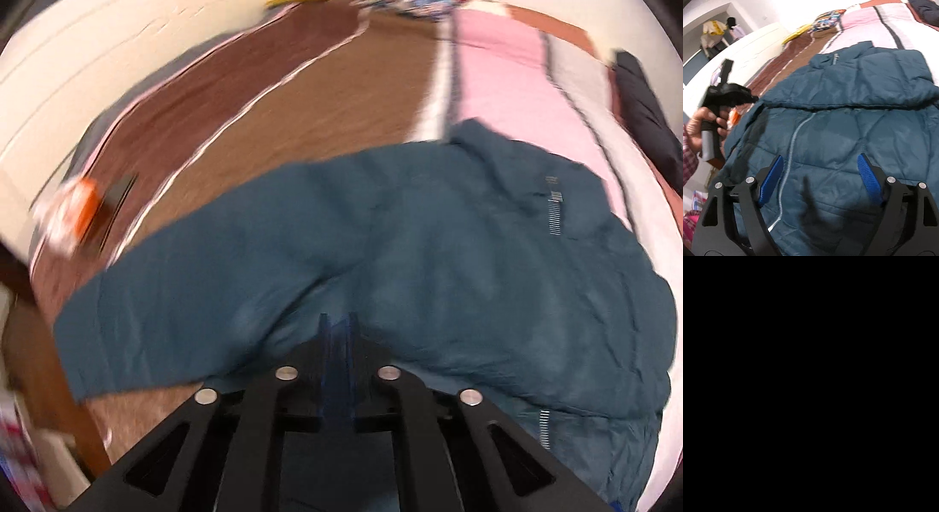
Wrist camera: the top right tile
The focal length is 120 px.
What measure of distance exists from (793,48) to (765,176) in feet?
4.095

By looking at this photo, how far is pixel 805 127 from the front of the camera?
8.41 inches

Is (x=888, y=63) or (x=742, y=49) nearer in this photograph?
(x=888, y=63)

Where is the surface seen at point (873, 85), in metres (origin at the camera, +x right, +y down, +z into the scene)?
(0.102, -0.071, 0.169)

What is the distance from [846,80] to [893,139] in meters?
0.143

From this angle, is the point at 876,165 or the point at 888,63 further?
the point at 888,63

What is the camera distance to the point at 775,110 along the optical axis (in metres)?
0.323

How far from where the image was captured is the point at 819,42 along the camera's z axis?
773 millimetres

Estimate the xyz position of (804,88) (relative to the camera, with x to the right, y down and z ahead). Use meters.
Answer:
(-0.015, -0.091, 0.266)

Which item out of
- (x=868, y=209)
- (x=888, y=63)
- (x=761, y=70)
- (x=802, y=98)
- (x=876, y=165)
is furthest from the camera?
(x=761, y=70)

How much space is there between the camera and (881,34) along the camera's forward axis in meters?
0.361

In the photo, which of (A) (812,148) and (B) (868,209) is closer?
(B) (868,209)

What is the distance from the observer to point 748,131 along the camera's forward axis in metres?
0.347

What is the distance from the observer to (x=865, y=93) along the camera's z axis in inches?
6.94

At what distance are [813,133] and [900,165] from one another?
0.139 meters

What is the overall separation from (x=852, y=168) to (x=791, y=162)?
0.319 ft

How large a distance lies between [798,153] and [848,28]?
3.531 ft

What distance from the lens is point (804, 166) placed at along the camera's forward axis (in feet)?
0.555

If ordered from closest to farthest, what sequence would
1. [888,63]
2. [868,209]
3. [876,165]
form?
[868,209]
[876,165]
[888,63]

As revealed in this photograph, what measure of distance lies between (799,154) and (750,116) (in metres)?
0.280

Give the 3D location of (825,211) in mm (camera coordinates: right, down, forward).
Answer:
(15, 102, 119)

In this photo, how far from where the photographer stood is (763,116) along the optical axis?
1.110 ft

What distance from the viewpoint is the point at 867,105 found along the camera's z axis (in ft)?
0.555
